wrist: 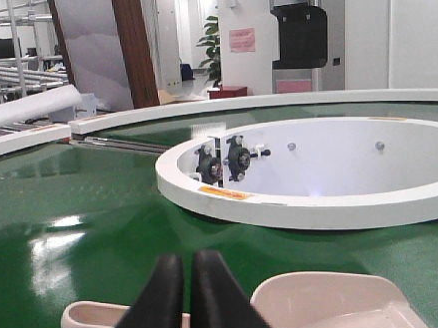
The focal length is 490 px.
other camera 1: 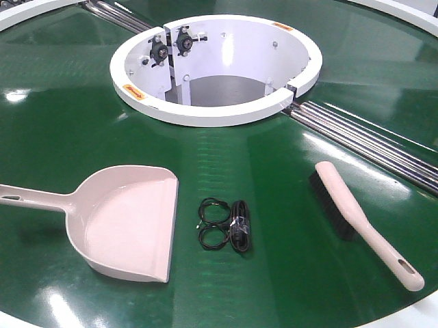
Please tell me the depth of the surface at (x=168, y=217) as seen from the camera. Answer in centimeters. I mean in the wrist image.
71.9

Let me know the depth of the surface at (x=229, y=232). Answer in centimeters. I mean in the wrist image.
65.5

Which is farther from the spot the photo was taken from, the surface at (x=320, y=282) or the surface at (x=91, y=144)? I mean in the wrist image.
surface at (x=91, y=144)

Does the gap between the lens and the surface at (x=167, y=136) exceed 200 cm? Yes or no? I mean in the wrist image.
No.

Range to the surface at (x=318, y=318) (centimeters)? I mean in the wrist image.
43.4

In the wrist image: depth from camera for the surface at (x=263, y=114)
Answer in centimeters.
158.4

